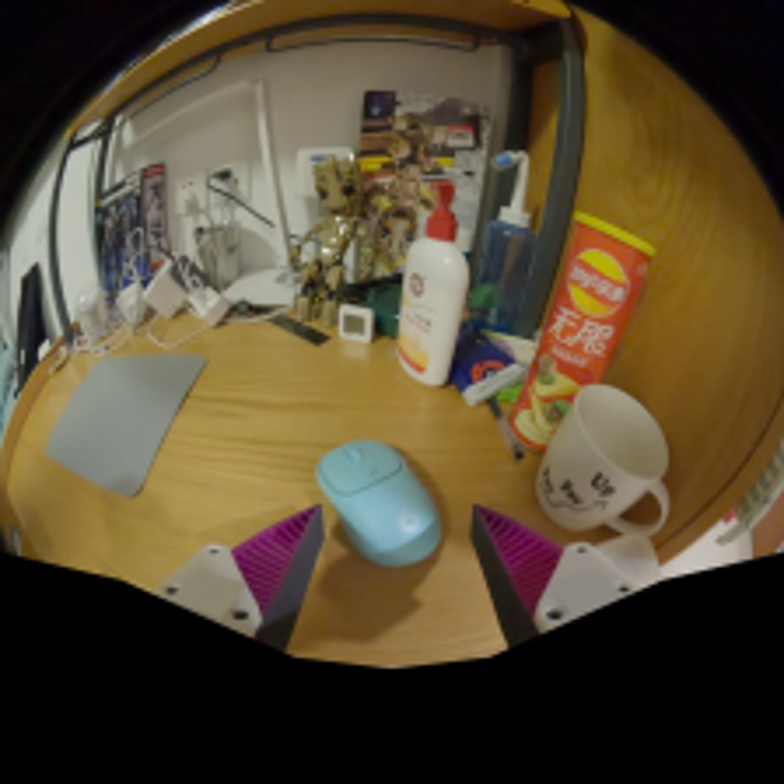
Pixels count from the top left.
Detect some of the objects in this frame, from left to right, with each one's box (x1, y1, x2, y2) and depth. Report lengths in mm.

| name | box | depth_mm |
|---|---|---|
| white power adapter | [144, 259, 189, 318] | 380 |
| white power adapter | [186, 287, 231, 326] | 377 |
| Groot figurine | [290, 158, 371, 326] | 330 |
| light blue computer mouse | [315, 441, 441, 567] | 186 |
| white pump bottle | [396, 182, 469, 385] | 249 |
| black pen | [486, 396, 525, 458] | 283 |
| red chip canister | [511, 214, 654, 452] | 169 |
| white mug | [536, 385, 668, 536] | 221 |

